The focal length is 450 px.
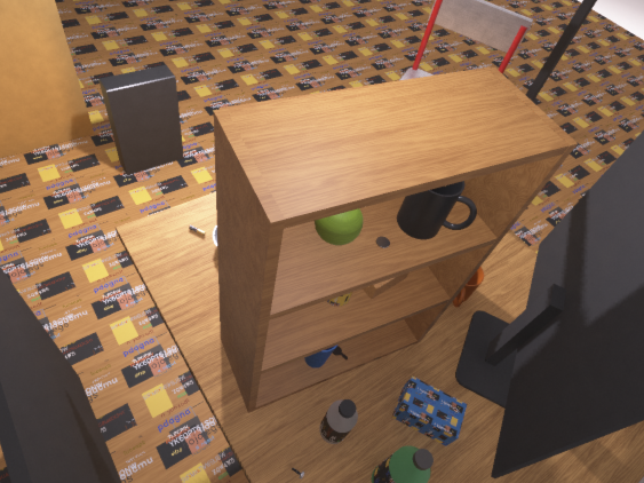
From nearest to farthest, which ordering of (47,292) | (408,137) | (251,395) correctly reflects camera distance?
(408,137) < (251,395) < (47,292)

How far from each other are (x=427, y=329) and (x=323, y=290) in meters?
0.46

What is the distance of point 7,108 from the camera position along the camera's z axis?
194.4cm

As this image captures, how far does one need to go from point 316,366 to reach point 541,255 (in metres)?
0.62

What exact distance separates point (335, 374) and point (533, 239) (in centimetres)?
176.1

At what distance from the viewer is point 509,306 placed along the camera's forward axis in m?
1.18

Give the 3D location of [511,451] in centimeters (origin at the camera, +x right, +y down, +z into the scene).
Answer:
(32.6, 36.1, 77.3)

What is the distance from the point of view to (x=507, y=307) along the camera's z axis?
3.861 feet

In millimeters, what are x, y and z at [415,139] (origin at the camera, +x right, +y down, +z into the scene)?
(113, -123, 549)

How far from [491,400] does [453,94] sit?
0.70 m

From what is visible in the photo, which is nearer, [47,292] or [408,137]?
[408,137]

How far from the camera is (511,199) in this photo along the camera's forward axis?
700 mm

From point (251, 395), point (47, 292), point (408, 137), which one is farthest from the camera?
point (47, 292)

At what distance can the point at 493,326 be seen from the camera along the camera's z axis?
3.678 feet

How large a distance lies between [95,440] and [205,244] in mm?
658

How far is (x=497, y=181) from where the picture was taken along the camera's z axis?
718 mm

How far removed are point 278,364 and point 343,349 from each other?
11.12 inches

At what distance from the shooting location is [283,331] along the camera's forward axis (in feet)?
2.61

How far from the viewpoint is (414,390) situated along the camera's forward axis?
0.93 metres

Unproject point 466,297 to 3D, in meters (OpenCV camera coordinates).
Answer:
(0.363, 0.140, 1.138)

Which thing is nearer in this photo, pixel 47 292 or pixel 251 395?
pixel 251 395

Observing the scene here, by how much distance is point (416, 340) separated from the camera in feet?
3.46
